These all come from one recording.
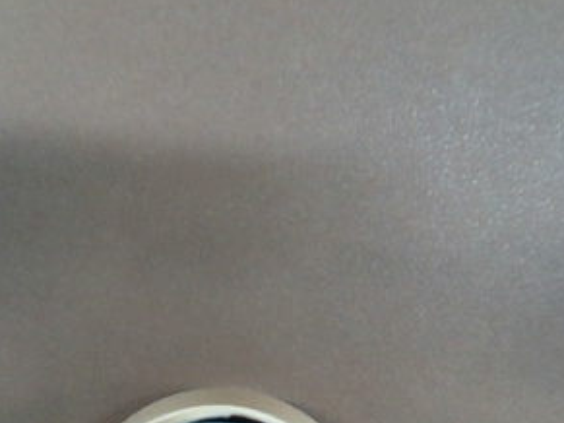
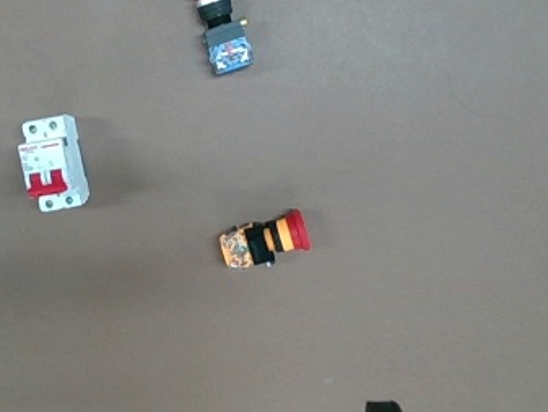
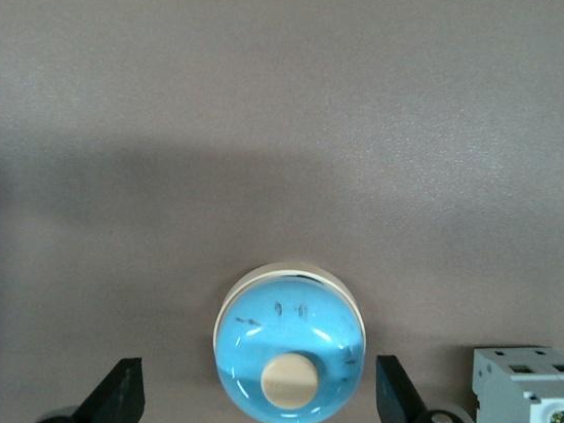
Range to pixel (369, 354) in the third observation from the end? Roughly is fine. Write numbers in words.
One hundred fifty-four millimetres.
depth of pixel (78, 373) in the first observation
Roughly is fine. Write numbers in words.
One hundred fifty-three millimetres.
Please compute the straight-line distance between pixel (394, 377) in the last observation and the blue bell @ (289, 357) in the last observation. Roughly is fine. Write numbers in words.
Thirty-six millimetres.
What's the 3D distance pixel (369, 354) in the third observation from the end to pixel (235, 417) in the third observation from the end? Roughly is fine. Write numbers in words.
Thirty millimetres.
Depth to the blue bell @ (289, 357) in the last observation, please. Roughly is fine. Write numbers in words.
One hundred thirty-seven millimetres.
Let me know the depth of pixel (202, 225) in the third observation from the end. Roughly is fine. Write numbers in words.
One hundred fifty-three millimetres.
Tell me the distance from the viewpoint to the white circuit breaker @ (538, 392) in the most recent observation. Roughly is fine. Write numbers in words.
One hundred thirty-seven millimetres.
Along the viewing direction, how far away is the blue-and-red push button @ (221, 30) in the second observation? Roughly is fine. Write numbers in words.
Five hundred twenty-one millimetres.
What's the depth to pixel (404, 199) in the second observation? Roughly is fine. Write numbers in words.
Five hundred ninety millimetres.
